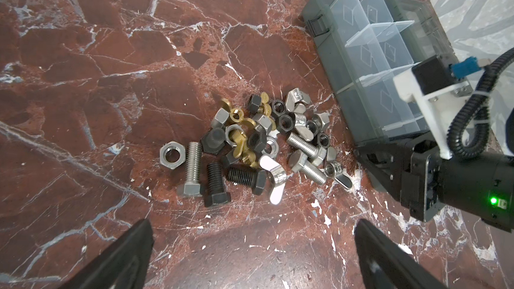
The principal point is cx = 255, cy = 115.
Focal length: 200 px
Question: If the gripper had to move its fingertip point to the lone silver hex nut, what x, y, z displacement in centimeters along the camera axes (x right, y down, z forward) would that be?
Answer: -8.6, -1.6, 11.5

